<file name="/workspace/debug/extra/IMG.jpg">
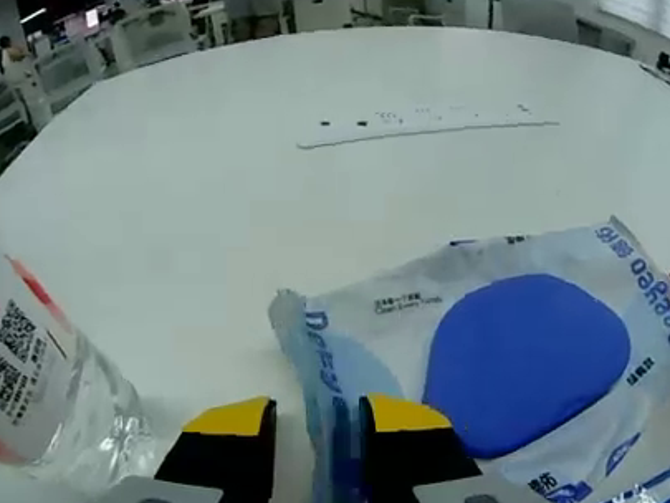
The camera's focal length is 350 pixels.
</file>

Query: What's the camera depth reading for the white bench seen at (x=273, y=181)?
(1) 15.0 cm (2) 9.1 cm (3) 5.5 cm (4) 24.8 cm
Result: (4)
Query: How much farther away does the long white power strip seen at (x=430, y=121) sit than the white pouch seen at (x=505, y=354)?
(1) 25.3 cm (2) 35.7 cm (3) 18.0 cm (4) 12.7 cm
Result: (3)
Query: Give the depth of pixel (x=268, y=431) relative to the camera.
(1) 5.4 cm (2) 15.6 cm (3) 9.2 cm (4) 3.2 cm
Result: (3)
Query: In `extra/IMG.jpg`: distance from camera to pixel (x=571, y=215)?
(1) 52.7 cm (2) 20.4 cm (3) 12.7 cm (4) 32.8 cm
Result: (2)
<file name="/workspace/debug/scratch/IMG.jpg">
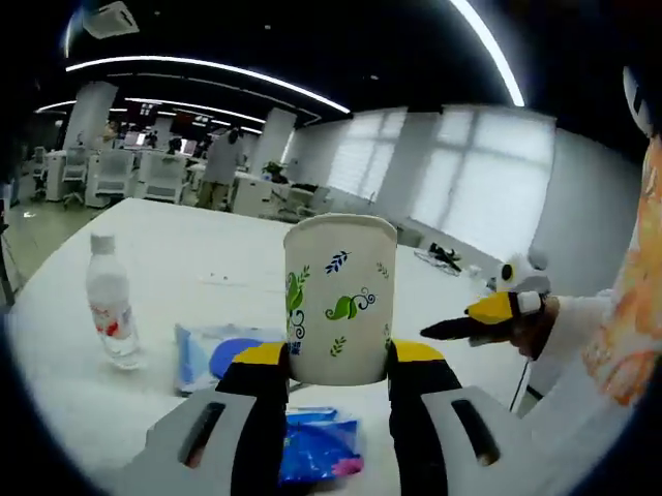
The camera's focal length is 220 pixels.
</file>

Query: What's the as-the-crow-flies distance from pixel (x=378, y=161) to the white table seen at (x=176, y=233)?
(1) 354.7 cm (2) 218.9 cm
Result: (1)
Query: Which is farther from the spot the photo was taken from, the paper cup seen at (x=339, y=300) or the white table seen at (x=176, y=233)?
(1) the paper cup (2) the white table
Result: (2)
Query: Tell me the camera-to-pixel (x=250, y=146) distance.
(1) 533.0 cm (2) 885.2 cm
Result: (1)
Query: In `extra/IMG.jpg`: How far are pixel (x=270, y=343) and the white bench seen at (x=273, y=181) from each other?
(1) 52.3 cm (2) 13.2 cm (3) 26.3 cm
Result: (2)
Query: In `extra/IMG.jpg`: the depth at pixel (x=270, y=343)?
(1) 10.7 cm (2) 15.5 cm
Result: (2)
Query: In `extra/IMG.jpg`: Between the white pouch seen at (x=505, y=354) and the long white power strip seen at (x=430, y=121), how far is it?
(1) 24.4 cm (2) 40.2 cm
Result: (1)
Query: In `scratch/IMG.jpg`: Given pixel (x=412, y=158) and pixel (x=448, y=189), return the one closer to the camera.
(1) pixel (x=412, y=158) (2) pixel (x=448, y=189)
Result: (2)
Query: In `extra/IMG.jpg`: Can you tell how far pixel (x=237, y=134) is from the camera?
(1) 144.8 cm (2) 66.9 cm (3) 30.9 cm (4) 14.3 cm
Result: (3)
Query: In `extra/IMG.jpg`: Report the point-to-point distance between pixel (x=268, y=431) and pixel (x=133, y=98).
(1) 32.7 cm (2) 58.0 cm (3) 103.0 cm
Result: (2)
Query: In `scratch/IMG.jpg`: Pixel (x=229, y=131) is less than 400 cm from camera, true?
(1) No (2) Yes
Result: (2)
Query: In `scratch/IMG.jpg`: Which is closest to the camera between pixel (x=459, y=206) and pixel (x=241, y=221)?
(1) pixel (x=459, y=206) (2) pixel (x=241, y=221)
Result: (2)
